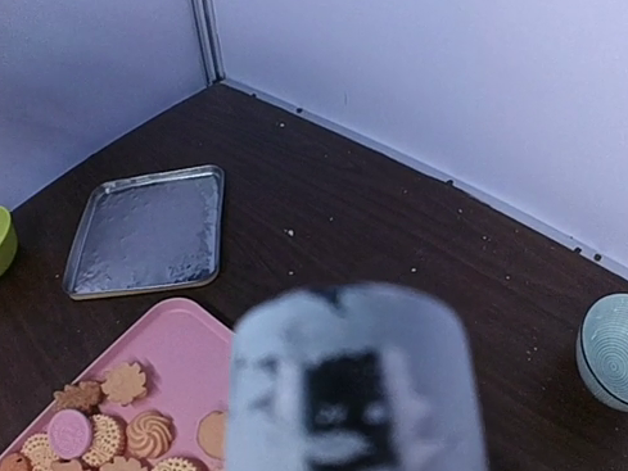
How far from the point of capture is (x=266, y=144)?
1.933 feet

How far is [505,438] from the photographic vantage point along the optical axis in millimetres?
303

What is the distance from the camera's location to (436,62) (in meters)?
0.46

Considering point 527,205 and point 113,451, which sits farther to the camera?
point 527,205

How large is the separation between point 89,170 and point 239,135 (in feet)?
0.77

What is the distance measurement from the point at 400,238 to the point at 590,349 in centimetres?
22.7

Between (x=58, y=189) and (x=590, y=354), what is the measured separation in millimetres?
681

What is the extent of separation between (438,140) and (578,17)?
0.24 metres

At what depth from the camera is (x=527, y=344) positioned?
1.173 ft

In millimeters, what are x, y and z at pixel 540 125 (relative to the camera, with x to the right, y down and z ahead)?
(238, -118, 409)

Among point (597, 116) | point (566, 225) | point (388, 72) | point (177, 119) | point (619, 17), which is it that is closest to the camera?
point (619, 17)

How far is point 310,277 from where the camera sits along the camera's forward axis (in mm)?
431

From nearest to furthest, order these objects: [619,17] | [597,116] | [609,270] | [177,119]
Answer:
[619,17] → [597,116] → [609,270] → [177,119]

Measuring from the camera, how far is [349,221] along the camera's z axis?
48.1 cm

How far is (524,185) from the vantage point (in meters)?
0.47

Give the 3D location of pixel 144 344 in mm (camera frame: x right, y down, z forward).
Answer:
(-162, 103, 385)

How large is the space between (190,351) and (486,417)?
26.3 cm

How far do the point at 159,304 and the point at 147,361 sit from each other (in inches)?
2.28

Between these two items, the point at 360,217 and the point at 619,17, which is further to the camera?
the point at 360,217

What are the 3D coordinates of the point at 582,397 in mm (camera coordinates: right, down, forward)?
(233, 145, 314)

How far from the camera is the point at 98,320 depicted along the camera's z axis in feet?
1.35

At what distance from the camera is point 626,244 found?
15.86 inches

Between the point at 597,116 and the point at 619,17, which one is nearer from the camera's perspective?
the point at 619,17
